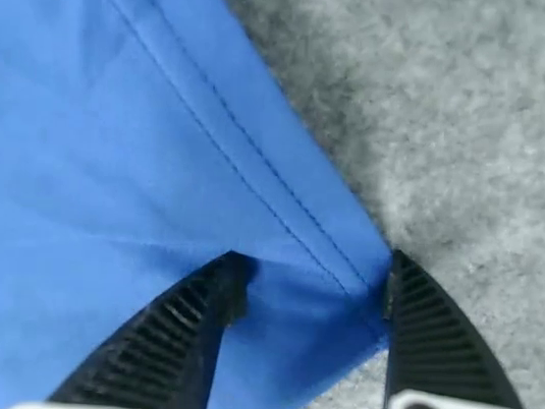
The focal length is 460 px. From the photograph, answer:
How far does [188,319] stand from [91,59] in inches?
2.45

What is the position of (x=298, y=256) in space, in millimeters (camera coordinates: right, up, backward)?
(7, -13, -117)

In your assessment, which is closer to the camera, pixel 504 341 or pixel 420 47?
pixel 420 47

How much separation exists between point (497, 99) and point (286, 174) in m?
0.049

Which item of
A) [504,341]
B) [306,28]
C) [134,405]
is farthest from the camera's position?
[504,341]

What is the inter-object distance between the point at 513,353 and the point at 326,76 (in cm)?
9.1

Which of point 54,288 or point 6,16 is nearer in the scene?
point 6,16

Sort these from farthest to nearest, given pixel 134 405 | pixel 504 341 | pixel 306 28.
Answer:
pixel 504 341 > pixel 306 28 > pixel 134 405

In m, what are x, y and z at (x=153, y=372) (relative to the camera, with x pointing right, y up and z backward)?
(-0.022, -0.031, -0.087)

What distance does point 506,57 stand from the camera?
0.098 metres

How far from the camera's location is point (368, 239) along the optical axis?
114 millimetres

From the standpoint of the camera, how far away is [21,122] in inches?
4.40

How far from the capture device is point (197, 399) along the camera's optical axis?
0.097 meters

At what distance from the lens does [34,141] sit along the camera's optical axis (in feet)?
0.371

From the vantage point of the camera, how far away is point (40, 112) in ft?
0.362

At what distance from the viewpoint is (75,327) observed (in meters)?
0.133

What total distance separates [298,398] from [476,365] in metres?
0.065

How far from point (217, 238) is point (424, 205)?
2.05 inches

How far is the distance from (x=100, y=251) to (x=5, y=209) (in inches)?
1.03

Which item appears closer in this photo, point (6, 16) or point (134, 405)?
point (134, 405)

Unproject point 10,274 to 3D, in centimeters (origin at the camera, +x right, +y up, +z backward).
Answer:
(-7.2, -1.9, -12.8)

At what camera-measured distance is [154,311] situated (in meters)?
0.100

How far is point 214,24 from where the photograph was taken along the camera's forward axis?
0.101m
